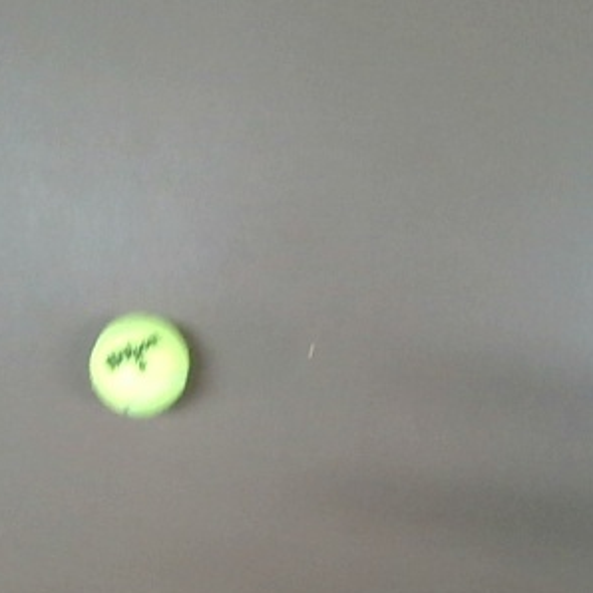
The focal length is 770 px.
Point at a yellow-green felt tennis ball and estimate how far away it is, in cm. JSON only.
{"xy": [138, 367], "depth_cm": 51.8}
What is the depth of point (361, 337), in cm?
57.0
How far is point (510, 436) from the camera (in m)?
0.574
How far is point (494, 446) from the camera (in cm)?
57.6
